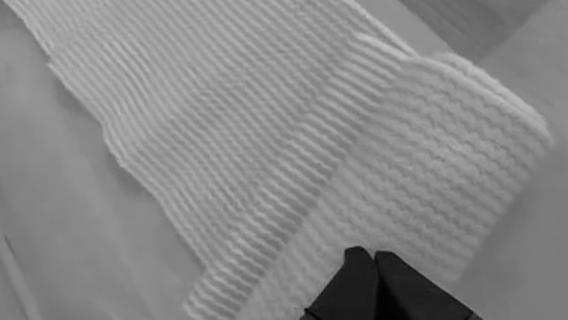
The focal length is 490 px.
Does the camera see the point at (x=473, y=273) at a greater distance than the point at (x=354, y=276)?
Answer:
yes
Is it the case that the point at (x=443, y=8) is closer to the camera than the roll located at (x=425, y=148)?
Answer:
no
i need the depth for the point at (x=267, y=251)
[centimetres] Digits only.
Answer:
16.1
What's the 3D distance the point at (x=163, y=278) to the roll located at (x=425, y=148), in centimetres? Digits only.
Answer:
10.9
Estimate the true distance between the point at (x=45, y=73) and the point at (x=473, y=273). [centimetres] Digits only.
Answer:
20.4
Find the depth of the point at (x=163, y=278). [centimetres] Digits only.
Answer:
18.4
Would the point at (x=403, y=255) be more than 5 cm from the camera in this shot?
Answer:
yes
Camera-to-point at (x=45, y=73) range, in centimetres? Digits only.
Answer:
23.7
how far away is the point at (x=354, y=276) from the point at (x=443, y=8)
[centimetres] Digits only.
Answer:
10.4
